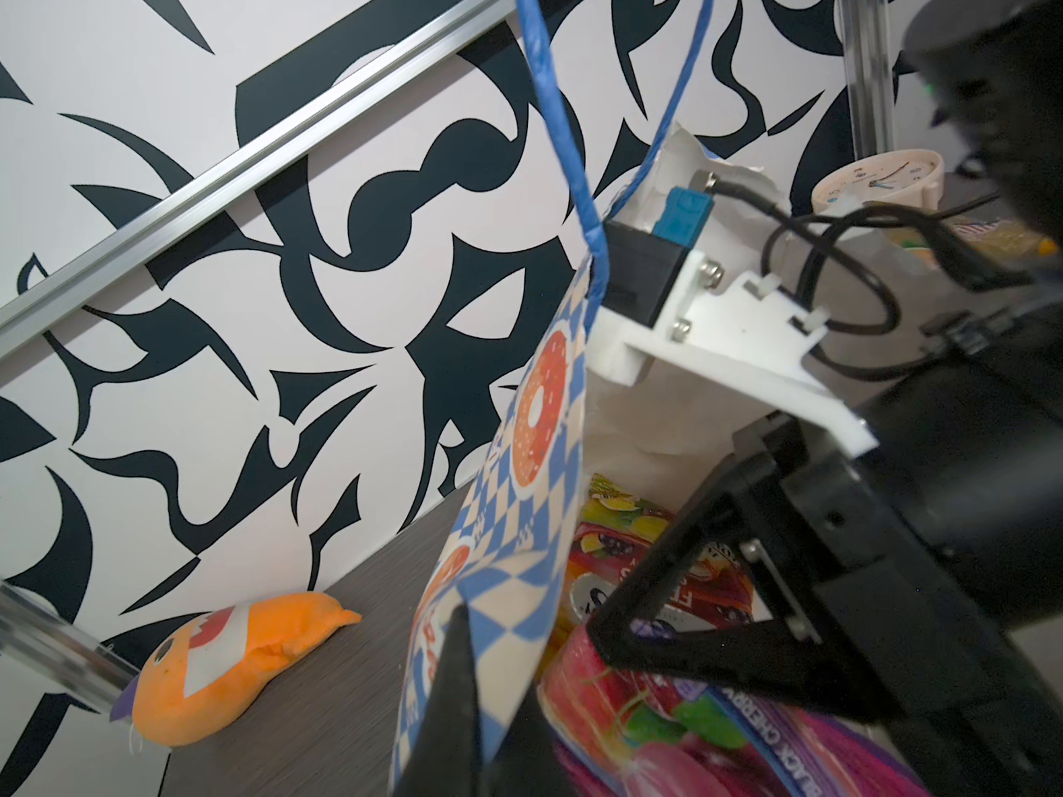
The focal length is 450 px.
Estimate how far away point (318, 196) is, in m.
0.465
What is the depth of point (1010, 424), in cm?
9.8
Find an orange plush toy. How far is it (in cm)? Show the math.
Location: (212, 666)
Edge pixels: (196, 618), (257, 694)
Span in pixels = √((257 - 196)² + (694 - 618)²) = 97 px
True span ≈ 9.4 cm
Depth = focal length × true span / span in pixels = 450 × 9.4 / 97 = 43.6 cm
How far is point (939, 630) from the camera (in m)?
0.093
